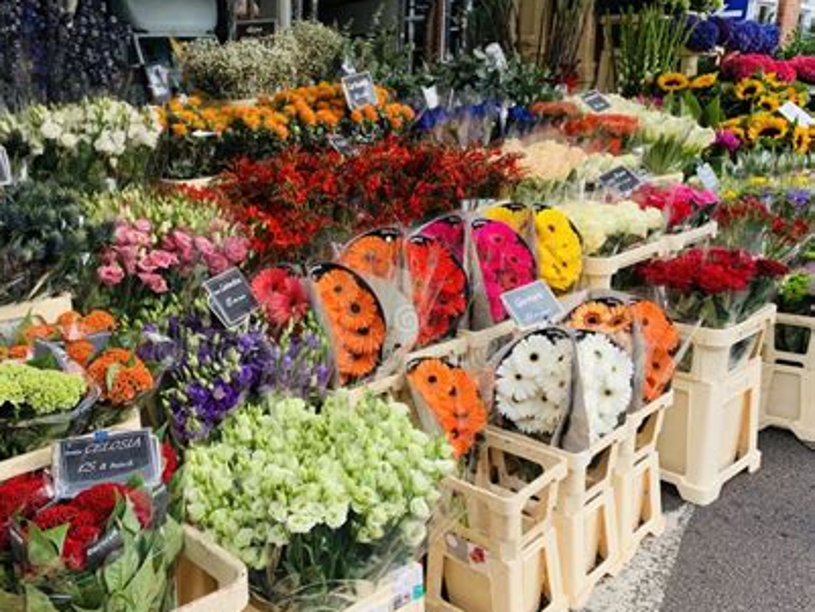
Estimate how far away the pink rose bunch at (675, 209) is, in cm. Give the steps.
Endpoints: (633, 200), (717, 198)
Physical span ≈ 36.4 cm
Span in pixels = √((717 − 633)² + (200 − 198)²) = 84 px
Focal length ≈ 890 px
Distance = focal length × physical span / span in pixels = 890 × 36.4 / 84 = 385.7 cm
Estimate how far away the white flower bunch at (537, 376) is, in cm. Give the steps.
Endpoints: (540, 330), (539, 437)
Physical span ≈ 31.6 cm
Span in pixels = √((540 − 539)² + (437 − 330)²) = 107 px
Distance = focal length × physical span / span in pixels = 890 × 31.6 / 107 = 262.8 cm
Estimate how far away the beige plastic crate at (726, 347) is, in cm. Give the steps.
Endpoints: (677, 377), (775, 306)
Physical span ≈ 44.7 cm
Span in pixels = √((775 − 677)² + (377 − 306)²) = 121 px
Distance = focal length × physical span / span in pixels = 890 × 44.7 / 121 = 328.8 cm
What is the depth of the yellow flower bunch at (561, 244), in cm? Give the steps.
Endpoints: (551, 206), (561, 292)
Physical span ≈ 31.3 cm
Span in pixels = √((561 − 551)² + (292 − 206)²) = 87 px
Distance = focal length × physical span / span in pixels = 890 × 31.3 / 87 = 320.2 cm
